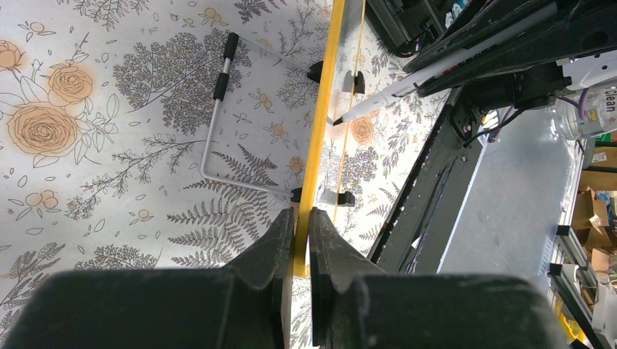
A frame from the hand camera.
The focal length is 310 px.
> If the camera moved only as far as the marker at (x=407, y=81) is away, would it still fall short of the bent metal rod at (x=211, y=132)?
Yes
> Suppose the frame gets spun around a half turn. Would the marker at (x=407, y=81) then be to the right or left of the bent metal rod at (x=211, y=132)?
Left
> Suppose a sound pulse were emitted from the camera. Which would it hit later, the marker at (x=407, y=81) or the bent metal rod at (x=211, y=132)?
The bent metal rod
> Viewed from the camera, which direction does the bent metal rod at (x=211, y=132) move if it trades places with the marker at (x=407, y=81): left or right?
Right
